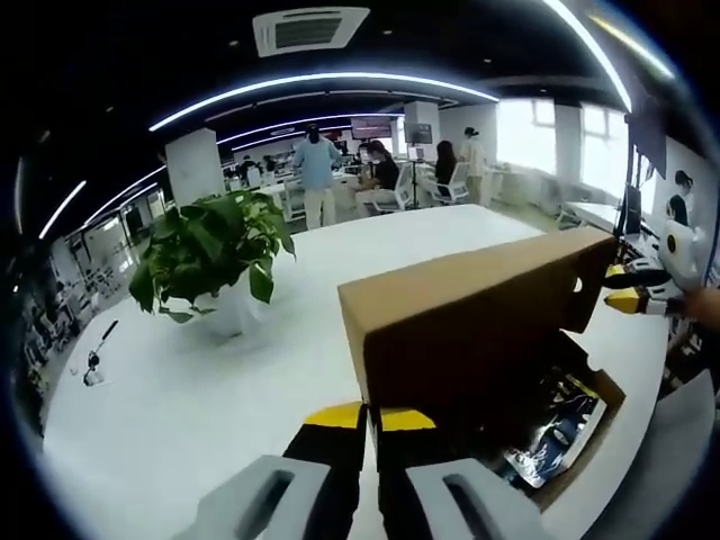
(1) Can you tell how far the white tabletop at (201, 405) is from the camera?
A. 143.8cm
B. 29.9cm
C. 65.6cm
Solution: B
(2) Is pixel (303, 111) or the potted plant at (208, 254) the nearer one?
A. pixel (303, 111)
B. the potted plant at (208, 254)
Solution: B
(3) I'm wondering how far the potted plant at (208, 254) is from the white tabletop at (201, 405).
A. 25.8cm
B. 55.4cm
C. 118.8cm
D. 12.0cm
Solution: A
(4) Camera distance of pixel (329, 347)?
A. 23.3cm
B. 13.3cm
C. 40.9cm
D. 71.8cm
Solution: C
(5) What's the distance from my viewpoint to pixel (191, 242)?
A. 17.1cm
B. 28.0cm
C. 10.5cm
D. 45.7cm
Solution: B
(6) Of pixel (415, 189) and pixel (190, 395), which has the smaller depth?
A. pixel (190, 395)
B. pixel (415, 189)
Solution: A
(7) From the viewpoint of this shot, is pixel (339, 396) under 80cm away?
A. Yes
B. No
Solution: A
